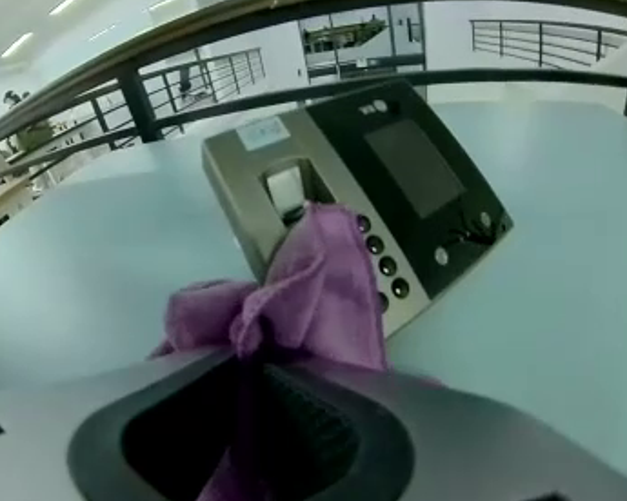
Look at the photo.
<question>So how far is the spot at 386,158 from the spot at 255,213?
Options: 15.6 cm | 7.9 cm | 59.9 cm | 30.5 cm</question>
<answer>7.9 cm</answer>
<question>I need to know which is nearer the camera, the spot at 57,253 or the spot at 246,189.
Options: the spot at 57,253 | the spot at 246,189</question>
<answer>the spot at 246,189</answer>
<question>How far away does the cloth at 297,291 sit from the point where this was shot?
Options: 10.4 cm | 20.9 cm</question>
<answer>10.4 cm</answer>
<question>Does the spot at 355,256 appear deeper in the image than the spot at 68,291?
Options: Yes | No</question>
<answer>No</answer>
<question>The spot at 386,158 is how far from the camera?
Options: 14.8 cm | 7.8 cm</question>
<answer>14.8 cm</answer>
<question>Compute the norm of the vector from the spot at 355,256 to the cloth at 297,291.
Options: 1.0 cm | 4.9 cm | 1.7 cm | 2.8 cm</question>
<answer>2.8 cm</answer>
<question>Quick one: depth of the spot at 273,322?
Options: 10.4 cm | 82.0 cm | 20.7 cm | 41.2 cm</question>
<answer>10.4 cm</answer>
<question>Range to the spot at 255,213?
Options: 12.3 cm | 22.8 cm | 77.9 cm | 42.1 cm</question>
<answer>12.3 cm</answer>
